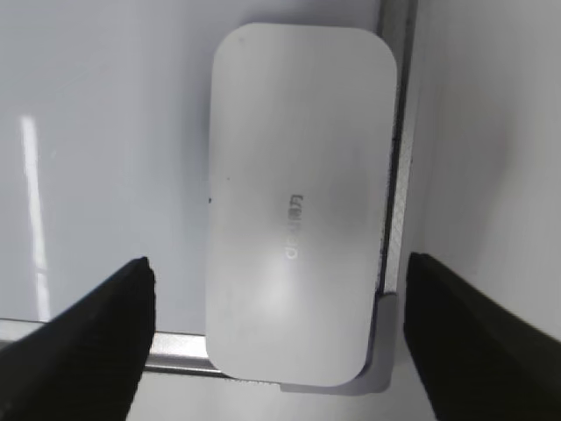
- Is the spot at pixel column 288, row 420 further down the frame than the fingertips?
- Yes.
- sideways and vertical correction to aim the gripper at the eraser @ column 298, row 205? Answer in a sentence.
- The end effector points straight at the eraser @ column 298, row 205 after shifting 0.8 cm to the right and 0.8 cm up.
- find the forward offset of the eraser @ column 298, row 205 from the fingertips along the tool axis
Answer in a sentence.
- The forward offset of the eraser @ column 298, row 205 from the gripper's fingertips along the tool axis is 3.5 cm.
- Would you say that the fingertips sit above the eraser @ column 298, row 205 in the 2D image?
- No.
